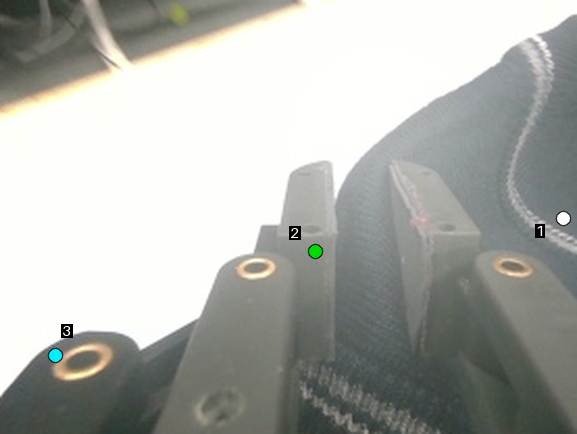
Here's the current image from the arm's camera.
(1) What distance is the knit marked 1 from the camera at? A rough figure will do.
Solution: 16 centimetres
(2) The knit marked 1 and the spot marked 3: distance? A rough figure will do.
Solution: 17 centimetres
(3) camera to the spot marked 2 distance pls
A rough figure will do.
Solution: 9 centimetres
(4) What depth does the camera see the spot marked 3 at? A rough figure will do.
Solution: 7 centimetres
